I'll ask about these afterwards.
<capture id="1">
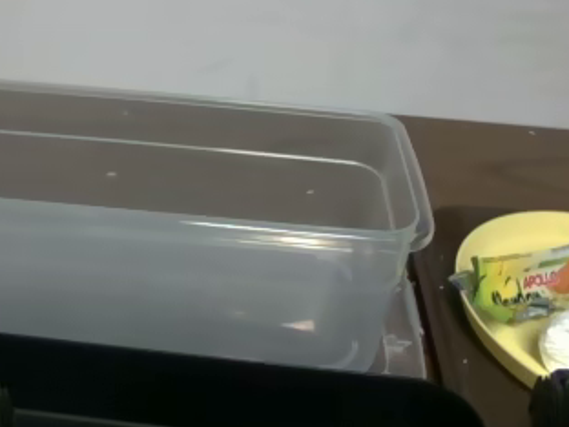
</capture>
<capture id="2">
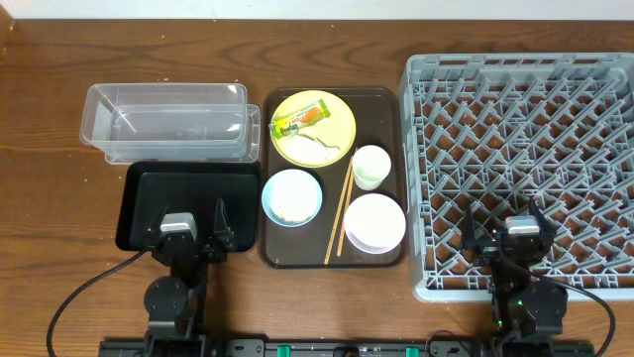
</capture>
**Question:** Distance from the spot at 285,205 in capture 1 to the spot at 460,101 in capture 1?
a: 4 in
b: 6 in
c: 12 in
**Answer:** c

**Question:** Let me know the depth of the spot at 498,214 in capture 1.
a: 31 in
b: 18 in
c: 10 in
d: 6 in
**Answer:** b

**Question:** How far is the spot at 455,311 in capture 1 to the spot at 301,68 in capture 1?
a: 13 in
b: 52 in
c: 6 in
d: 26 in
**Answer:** a

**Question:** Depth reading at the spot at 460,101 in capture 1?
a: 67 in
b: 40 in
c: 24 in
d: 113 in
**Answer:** c

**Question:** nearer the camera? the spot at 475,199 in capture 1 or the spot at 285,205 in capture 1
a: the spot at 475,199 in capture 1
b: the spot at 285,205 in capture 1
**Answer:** b

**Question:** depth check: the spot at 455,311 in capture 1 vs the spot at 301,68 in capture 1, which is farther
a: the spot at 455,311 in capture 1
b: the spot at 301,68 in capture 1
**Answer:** b

